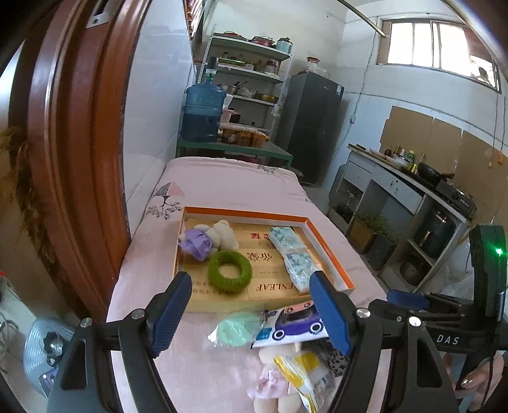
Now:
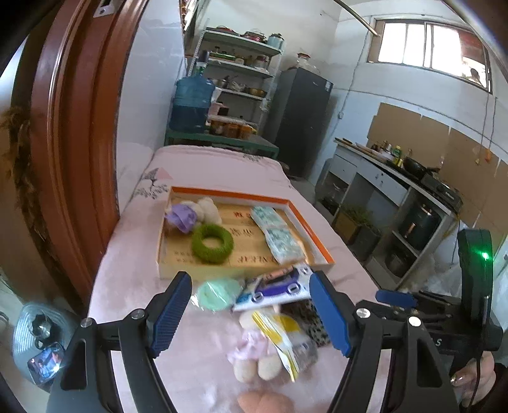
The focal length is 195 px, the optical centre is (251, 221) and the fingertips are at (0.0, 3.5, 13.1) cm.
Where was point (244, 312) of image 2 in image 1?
[265, 348]
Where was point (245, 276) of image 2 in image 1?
[265, 309]
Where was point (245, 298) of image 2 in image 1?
[266, 335]
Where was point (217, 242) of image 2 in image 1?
[234, 269]
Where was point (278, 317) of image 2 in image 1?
[299, 358]
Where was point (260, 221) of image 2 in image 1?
[279, 245]
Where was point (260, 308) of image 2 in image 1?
[281, 347]
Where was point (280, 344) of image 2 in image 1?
[301, 387]
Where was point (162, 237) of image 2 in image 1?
[177, 265]
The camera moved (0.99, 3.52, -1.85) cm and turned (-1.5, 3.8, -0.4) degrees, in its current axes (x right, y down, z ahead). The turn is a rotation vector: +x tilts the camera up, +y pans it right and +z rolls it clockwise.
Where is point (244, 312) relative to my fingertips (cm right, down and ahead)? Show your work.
Match in image 1: (265, 348)
Lens distortion: too large to triangulate
Estimated depth ≈ 23.0 cm
Right of the camera ≈ -0.9 cm
Down from the camera ≈ 11.6 cm
From the fingertips = (right, down, depth) − fingertips = (-0.9, 11.6, 23.0) − (0.0, 3.5, 13.1) = (-0.9, 8.1, 9.9) cm
Between the fingers? no
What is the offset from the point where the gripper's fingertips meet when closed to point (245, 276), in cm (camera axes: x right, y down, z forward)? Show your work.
Match in image 1: (265, 309)
Lens distortion: too large to triangulate
Estimated depth ≈ 28.3 cm
Right of the camera ≈ -0.9 cm
Down from the camera ≈ 8.2 cm
From the fingertips = (right, down, depth) − fingertips = (-0.9, 8.2, 28.3) − (0.0, 3.5, 13.1) = (-0.9, 4.7, 15.2) cm
Between the fingers? no
